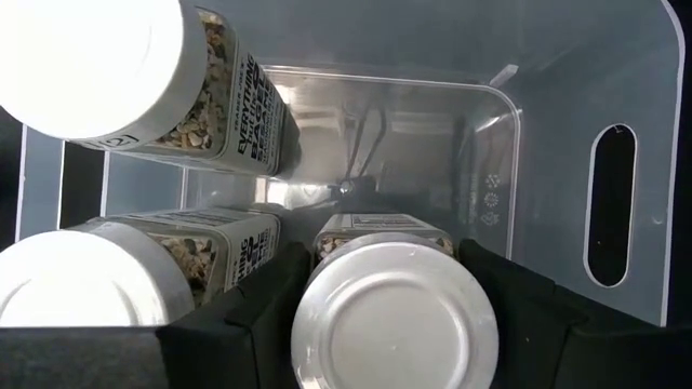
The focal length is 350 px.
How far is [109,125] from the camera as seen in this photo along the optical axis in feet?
0.234

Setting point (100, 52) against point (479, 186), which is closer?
point (100, 52)

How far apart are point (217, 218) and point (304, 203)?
0.190 feet

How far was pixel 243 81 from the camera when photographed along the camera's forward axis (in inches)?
4.59

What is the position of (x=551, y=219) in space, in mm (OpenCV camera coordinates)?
(90, 10, 154)

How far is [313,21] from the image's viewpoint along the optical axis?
13.7 centimetres

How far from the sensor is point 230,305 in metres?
0.066

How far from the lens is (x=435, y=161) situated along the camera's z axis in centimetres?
18.3

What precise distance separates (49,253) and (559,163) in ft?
0.573

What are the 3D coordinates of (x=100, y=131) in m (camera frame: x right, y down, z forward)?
(-0.051, -0.014, 0.071)

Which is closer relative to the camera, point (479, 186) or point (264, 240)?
point (264, 240)

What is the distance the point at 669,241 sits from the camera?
10.3 cm

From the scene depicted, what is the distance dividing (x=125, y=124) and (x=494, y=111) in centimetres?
16.7

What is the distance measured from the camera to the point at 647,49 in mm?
110

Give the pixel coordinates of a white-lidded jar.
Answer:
(395, 323)

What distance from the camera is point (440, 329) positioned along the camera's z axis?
0.071m

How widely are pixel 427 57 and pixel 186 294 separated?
0.144 m

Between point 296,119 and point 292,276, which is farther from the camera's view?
point 296,119
